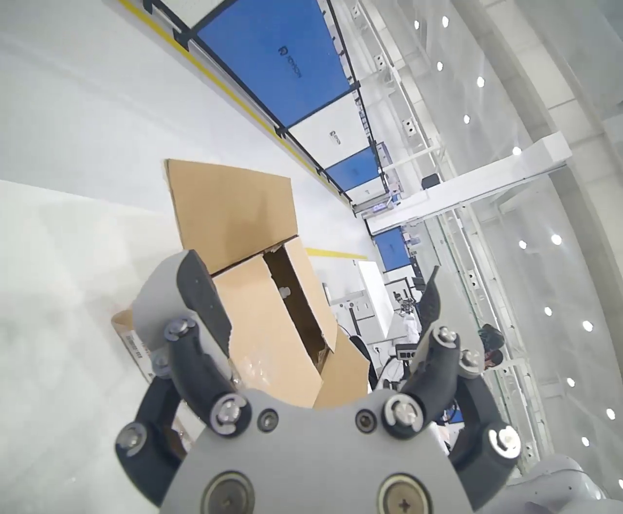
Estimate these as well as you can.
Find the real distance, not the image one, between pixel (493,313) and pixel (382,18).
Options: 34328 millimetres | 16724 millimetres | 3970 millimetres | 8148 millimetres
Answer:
8148 millimetres
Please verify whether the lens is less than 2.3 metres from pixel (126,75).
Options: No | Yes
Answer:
Yes
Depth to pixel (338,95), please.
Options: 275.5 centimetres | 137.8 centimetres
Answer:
275.5 centimetres
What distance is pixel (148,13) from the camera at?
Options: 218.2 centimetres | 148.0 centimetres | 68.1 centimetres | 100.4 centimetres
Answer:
148.0 centimetres
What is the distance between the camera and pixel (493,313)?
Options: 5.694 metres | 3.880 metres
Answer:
5.694 metres
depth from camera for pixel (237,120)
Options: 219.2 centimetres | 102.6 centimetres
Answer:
219.2 centimetres
